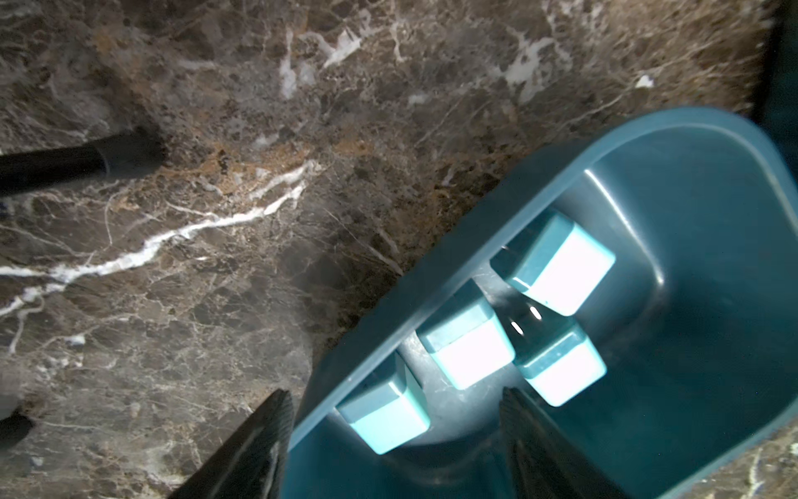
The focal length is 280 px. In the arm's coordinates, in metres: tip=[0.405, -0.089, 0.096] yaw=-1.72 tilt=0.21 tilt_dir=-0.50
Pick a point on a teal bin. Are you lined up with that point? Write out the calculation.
Teal bin: pixel (677, 189)
Where the gripper would land: (385, 303)
Error right in the image ≈ 0.135 m
Error up in the image ≈ 0.061 m
Image right, in the arm's axes = (cos(yaw), sin(yaw)) = (cos(-1.72), sin(-1.72)) = (-0.149, -0.989)
Image up, in the arm's axes = (-sin(yaw), cos(yaw)) = (0.989, -0.149)
Move = error right * image right + error up * image up = 0.135 * (-0.149, -0.989) + 0.061 * (0.989, -0.149) = (0.040, -0.143) m
Target = tip + move = (0.405, -0.089) + (0.040, -0.143) = (0.445, -0.232) m
Length of the move = sqrt(0.040^2 + (-0.143)^2) = 0.148 m
Lined up (within 0.02 m)? 0.148 >= 0.02, so no
